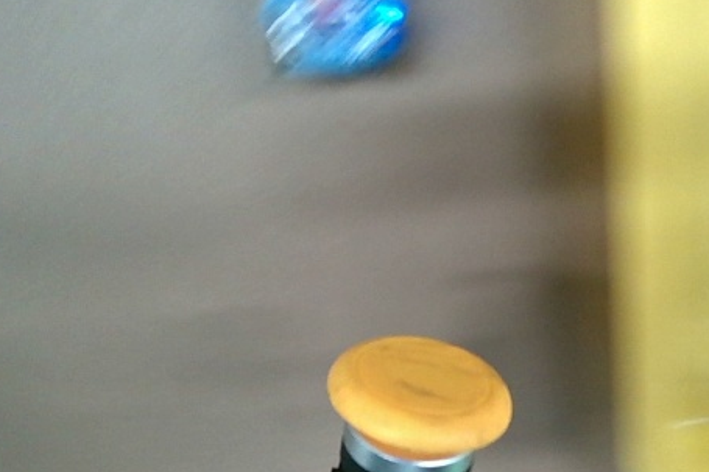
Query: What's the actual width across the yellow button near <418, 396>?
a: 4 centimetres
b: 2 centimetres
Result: a
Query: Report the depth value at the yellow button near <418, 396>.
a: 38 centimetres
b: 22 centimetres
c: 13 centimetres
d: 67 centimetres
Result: c
